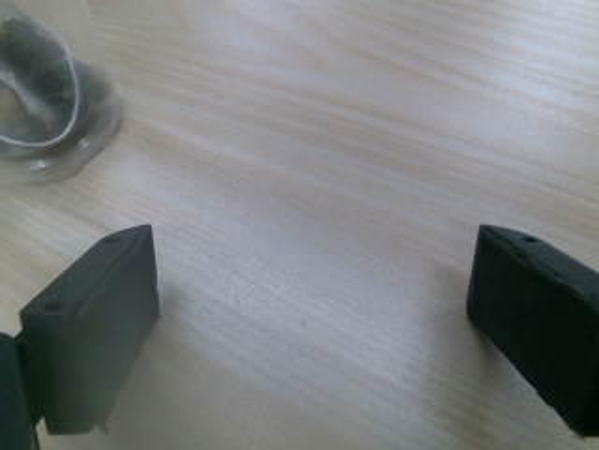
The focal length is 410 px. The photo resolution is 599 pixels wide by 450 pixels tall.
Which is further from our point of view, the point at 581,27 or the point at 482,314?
the point at 581,27

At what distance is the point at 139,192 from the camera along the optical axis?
0.386 feet

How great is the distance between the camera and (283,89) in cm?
14.0

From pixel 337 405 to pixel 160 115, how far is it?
103 millimetres

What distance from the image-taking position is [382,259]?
11.0cm

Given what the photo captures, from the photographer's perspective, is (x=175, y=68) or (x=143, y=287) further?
(x=175, y=68)

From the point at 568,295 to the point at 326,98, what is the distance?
0.318 feet

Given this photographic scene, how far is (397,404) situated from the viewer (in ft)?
0.305

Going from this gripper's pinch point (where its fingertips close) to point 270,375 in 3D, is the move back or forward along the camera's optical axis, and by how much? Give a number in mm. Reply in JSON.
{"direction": "back", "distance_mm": 18}

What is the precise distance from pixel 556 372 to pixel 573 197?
74 mm

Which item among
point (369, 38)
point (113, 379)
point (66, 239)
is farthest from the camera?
point (369, 38)

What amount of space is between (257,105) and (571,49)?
118 millimetres

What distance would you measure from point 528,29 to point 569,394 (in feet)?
0.480

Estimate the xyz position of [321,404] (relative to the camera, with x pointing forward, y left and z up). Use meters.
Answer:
(0.092, -0.005, -0.040)

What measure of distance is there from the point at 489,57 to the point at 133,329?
150 mm

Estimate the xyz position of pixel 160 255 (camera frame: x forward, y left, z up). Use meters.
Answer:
(0.108, 0.038, -0.008)

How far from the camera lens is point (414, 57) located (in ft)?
0.492

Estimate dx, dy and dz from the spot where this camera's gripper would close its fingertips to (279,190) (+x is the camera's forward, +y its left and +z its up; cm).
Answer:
(0.7, 0.8, 1.7)

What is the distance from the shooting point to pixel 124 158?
0.123m

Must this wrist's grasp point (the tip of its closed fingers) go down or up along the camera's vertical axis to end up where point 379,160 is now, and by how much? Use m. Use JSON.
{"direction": "up", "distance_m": 0.026}

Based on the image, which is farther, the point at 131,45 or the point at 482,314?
the point at 131,45

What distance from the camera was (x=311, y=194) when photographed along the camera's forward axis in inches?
4.71

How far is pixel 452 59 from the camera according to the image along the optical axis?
15.0 cm

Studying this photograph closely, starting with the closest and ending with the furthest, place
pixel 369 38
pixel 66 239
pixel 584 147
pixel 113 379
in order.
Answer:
pixel 113 379, pixel 66 239, pixel 584 147, pixel 369 38

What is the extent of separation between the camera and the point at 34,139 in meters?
0.111

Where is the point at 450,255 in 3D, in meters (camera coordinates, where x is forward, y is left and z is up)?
(0.112, -0.040, -0.008)

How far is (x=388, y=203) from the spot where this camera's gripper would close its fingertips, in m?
0.027
